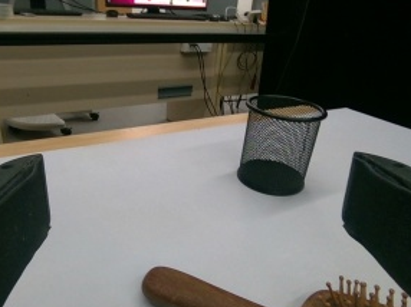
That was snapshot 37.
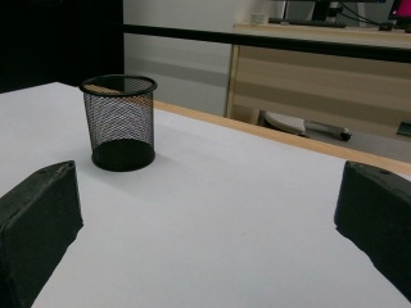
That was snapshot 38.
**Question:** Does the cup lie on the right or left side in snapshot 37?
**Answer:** Right

